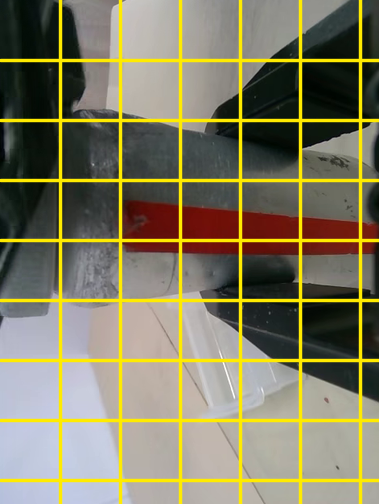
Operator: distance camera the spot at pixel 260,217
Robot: 7.0 cm.
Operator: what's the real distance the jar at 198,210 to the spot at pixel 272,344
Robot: 3.1 cm.
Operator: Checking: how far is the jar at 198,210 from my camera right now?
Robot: 6.3 cm.
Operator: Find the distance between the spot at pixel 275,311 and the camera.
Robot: 6.4 cm.
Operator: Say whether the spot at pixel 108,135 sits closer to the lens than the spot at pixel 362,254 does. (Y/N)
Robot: Y.
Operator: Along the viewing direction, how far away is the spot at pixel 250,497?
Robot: 25.7 cm.
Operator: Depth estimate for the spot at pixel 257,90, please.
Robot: 6.8 cm.
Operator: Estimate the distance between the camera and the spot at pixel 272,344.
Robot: 6.6 cm.
